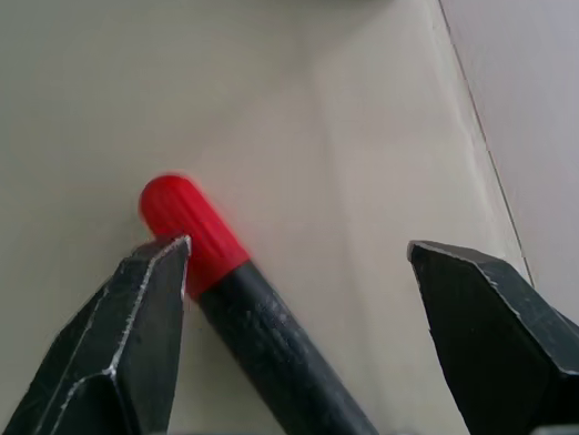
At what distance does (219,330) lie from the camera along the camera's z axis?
4.41 inches

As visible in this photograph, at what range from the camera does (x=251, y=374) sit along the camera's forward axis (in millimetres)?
111

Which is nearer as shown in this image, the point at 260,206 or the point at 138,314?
the point at 138,314

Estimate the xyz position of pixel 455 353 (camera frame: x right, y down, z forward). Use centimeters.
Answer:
(3.1, 2.6, 8.5)

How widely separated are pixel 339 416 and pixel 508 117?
118mm

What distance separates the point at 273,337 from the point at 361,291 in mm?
32

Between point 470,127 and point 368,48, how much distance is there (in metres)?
0.045

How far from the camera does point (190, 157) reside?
0.129 meters

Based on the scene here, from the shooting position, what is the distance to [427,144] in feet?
0.486

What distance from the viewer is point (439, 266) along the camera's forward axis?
0.304 feet

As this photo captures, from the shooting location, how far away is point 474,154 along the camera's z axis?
0.495ft

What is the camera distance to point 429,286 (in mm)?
98

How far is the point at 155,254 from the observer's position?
0.085 metres

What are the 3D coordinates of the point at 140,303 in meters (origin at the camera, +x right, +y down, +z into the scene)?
(-0.024, 0.014, 0.069)

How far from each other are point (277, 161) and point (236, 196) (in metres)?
0.017

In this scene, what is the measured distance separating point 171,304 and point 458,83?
4.99 inches

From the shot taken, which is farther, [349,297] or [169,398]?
[349,297]

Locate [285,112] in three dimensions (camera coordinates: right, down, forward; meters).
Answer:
(-0.001, -0.034, 0.140)

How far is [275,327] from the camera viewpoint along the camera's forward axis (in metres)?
0.110
